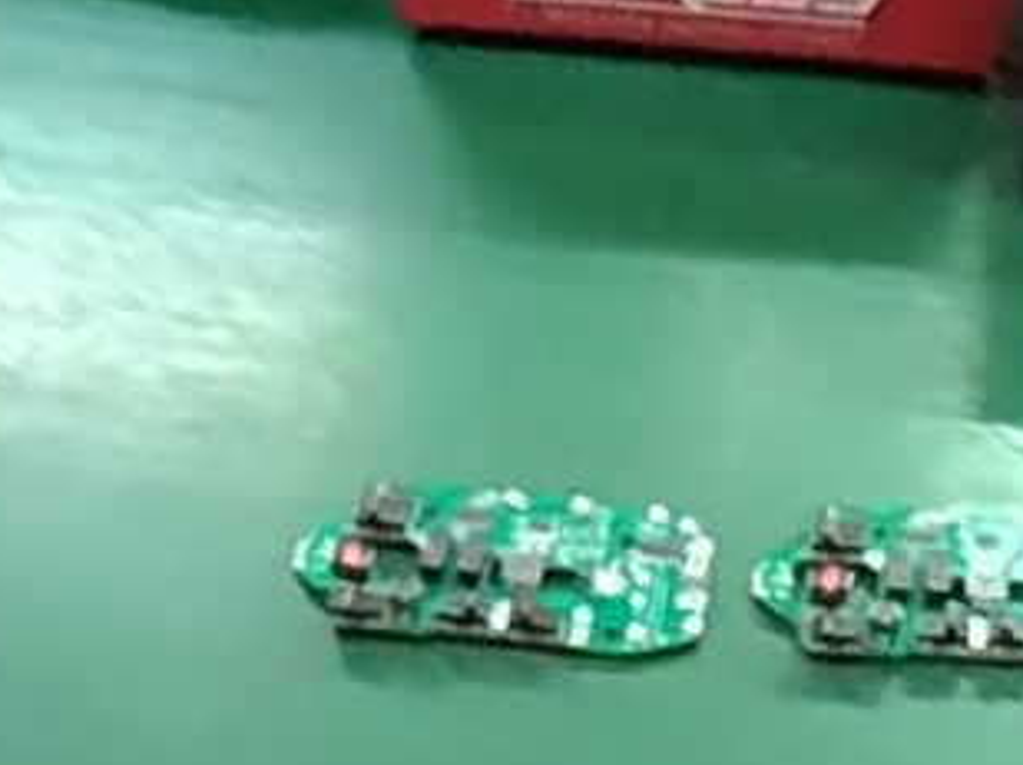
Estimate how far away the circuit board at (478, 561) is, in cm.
47.8
